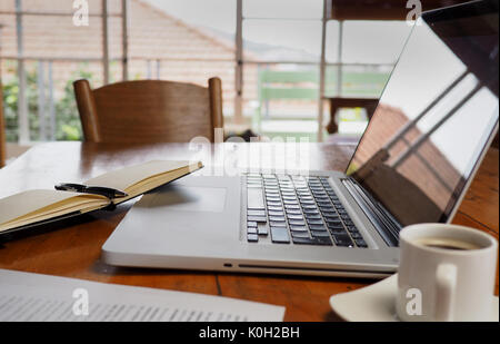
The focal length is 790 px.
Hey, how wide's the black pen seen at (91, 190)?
1.0 centimetres

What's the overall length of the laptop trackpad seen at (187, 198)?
10.2 centimetres

